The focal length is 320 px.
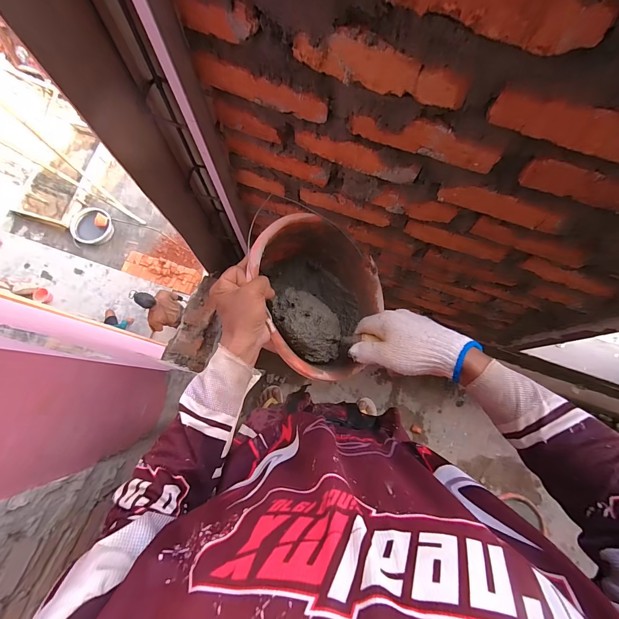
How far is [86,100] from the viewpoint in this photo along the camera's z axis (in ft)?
1.607

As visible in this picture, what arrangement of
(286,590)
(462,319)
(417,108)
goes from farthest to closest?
1. (462,319)
2. (417,108)
3. (286,590)

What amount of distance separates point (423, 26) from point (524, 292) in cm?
61.3

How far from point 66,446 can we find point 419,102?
669mm

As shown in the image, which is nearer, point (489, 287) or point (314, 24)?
point (314, 24)

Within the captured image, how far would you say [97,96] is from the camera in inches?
19.60

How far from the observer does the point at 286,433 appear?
1.392ft

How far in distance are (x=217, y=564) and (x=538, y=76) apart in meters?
0.476

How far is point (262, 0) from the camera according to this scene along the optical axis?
0.323 meters

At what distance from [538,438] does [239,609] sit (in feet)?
0.991

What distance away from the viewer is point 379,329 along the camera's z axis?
40.6 centimetres

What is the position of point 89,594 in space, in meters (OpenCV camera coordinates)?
(-0.128, 0.166, 0.186)

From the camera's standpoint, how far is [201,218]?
93.9 centimetres

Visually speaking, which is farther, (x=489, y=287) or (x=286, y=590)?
(x=489, y=287)

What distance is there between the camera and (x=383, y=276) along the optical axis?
84.9 cm

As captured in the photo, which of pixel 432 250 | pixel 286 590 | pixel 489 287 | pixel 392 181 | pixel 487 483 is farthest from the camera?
pixel 487 483

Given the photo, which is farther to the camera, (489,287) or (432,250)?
(489,287)

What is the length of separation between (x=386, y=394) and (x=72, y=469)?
119.1 centimetres

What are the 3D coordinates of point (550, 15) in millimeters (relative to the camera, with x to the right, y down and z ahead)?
(193, -235, 255)

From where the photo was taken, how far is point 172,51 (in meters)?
0.377

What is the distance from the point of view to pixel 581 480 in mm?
294

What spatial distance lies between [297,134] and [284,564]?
0.506 m

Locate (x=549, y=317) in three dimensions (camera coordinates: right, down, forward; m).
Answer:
(0.580, 0.019, 0.772)
